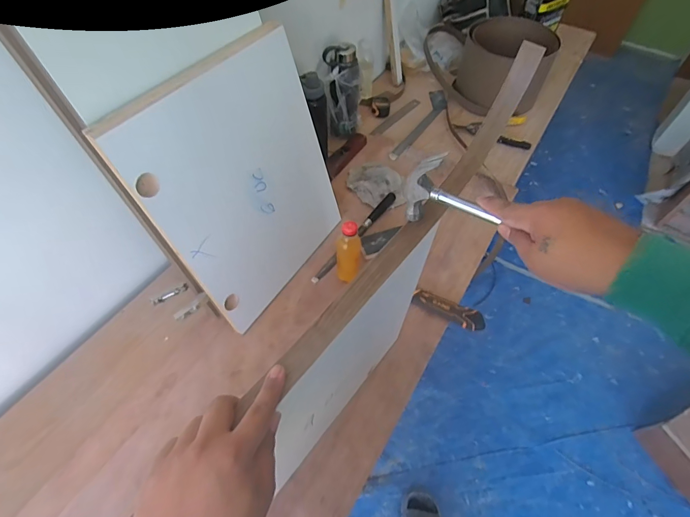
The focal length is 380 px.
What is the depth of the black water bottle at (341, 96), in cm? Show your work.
Edge pixels: (335, 44), (346, 139)
Actual span across the view ≈ 27.2 cm
Span in pixels = sqrt((346 - 335)^2 + (139 - 44)^2) = 96 px
Depth = focal length * actual span / span in pixels = 380 * 27.2 / 96 = 107.7 cm
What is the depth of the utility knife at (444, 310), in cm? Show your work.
Edge pixels: (412, 296), (485, 325)
Actual span across the view ≈ 17.2 cm
Span in pixels = sqrt((485 - 412)^2 + (325 - 296)^2) = 79 px
Depth = focal length * actual span / span in pixels = 380 * 17.2 / 79 = 82.7 cm
